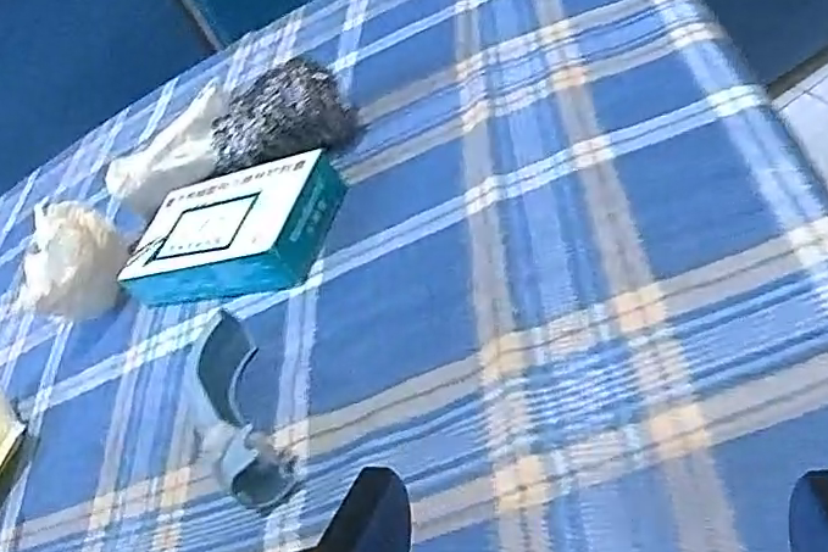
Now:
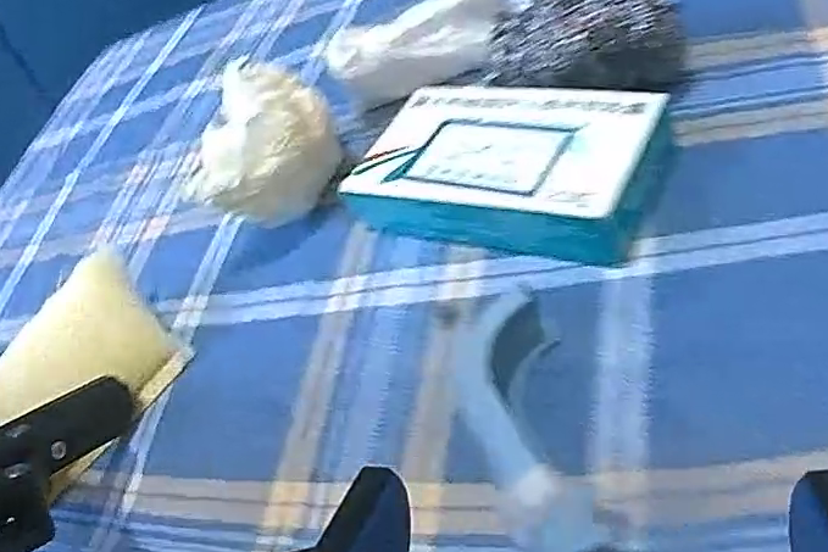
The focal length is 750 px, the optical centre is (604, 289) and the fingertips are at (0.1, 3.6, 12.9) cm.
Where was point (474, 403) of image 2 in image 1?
[188, 397]
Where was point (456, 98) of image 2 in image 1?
[191, 192]
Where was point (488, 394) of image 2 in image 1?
[201, 395]
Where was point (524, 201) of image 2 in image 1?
[224, 253]
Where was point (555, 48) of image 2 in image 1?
[247, 136]
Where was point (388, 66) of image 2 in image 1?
[150, 181]
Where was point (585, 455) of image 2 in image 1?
[273, 420]
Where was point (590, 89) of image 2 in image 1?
[277, 159]
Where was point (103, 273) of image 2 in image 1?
out of view
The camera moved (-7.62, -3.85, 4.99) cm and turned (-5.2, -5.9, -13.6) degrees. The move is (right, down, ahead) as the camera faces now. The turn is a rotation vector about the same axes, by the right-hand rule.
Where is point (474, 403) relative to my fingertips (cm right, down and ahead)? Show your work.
In image 1: (188, 397)
Lens distortion: too large to triangulate
Depth by eye ≈ 15.8 cm
Right of the camera = (x - centre x) × depth / focal length = (474 - 604) × 15.8 / 750 = -2.7 cm
Down from the camera = (y - centre y) × depth / focal length = (403 - 289) × 15.8 / 750 = 2.4 cm
From the fingertips = (right, down, depth) - fingertips = (-2.7, 2.4, 15.8) - (0.1, 3.6, 12.9) = (-2.8, -1.2, 2.9) cm
Between the fingers? no
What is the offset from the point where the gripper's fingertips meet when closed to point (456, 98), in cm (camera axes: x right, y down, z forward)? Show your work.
In image 1: (191, 192)
Lens distortion: too large to triangulate
Depth by eye ≈ 23.1 cm
Right of the camera ≈ -4.7 cm
Down from the camera ≈ -6.1 cm
From the fingertips = (right, down, depth) - fingertips = (-4.7, -6.1, 23.1) - (0.1, 3.6, 12.9) = (-4.8, -9.7, 10.2) cm
Between the fingers? no
